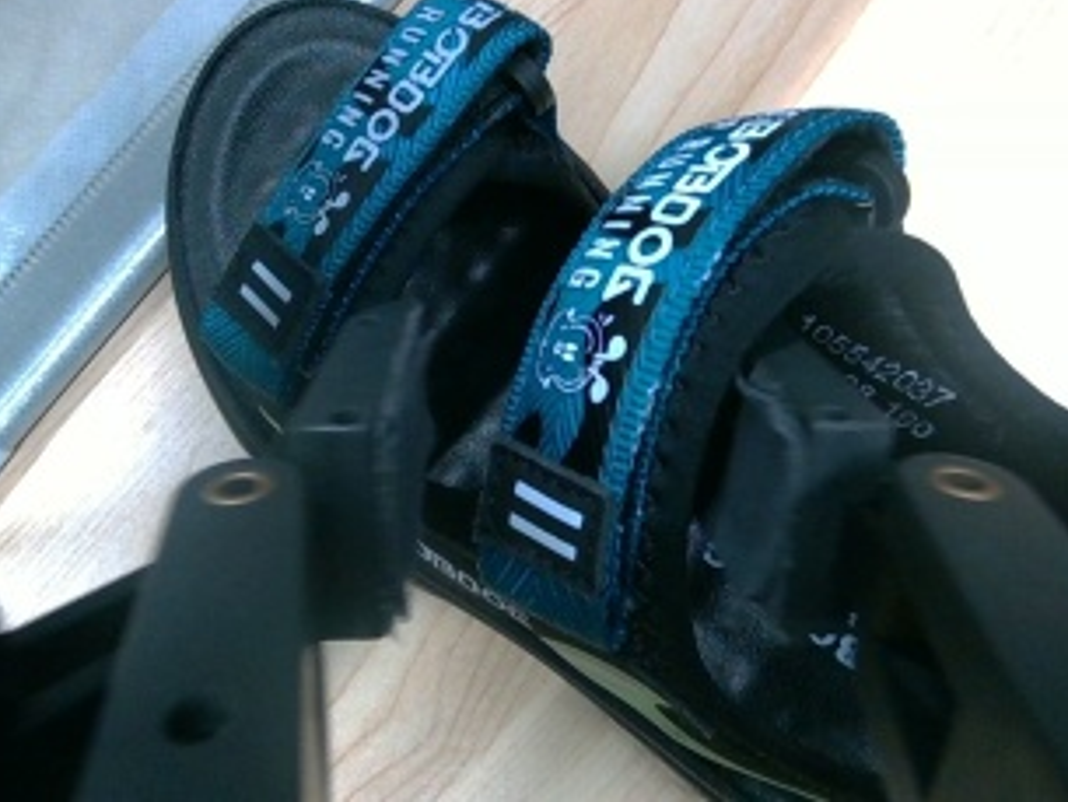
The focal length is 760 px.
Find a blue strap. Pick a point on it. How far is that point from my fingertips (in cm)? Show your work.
Where the fingertips would meet: at (541, 349), depth ≈ 10.8 cm
Blue strap: at (411, 113), depth ≈ 10.2 cm
Forward = object depth − fingertip depth = 10.2 − 10.8 = -0.6 cm
Right of the fingertips ≈ -1.8 cm
Down from the fingertips ≈ -3.2 cm
Straight-line distance = √(forward² + right² + down²) = √((-0.6)² + (-1.8)² + (-3.2)²) = 3.7 cm
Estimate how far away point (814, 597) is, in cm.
8.4
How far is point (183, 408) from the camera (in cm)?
16.2
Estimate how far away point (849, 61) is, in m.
0.169
